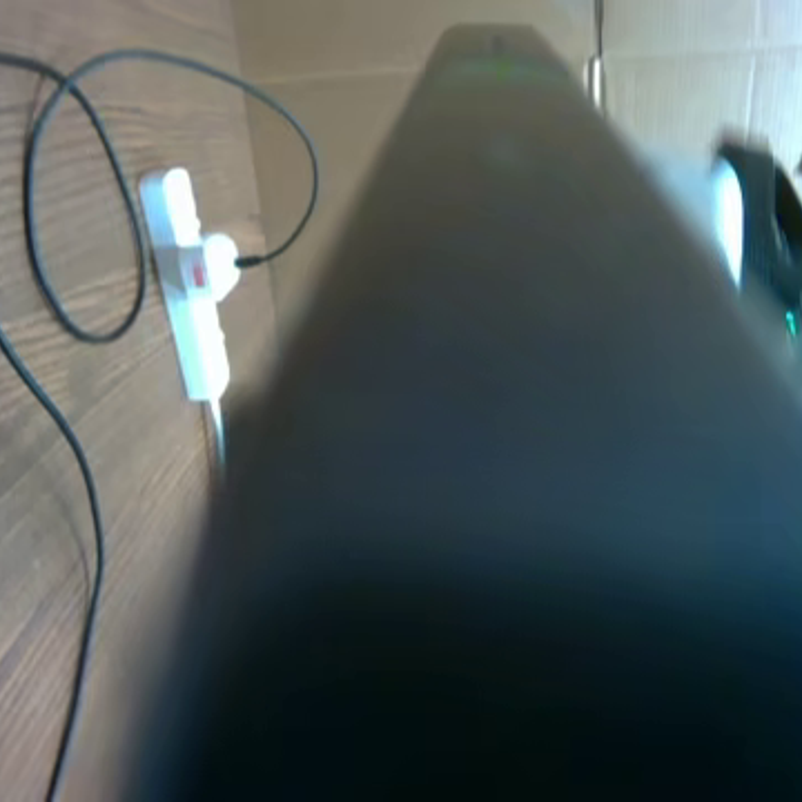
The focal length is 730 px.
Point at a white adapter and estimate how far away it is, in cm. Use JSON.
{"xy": [194, 259], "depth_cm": 61.1}
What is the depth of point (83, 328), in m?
0.496
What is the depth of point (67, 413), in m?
0.471
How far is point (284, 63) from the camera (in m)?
0.907
